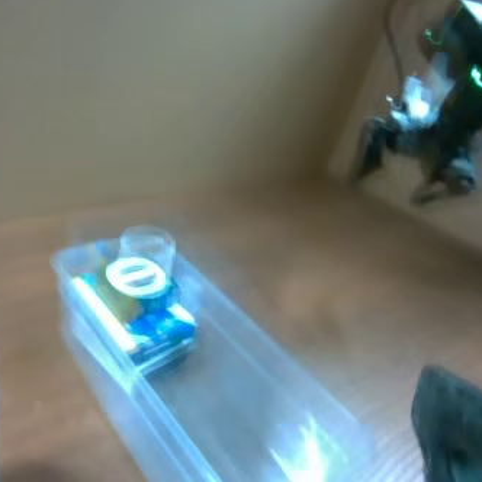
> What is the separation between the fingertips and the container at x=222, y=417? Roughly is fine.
The distance separating the container at x=222, y=417 from the fingertips is 0.38 metres.
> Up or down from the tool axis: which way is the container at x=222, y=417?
To aim directly at the container at x=222, y=417, the end effector must shift, in its own frame, down.
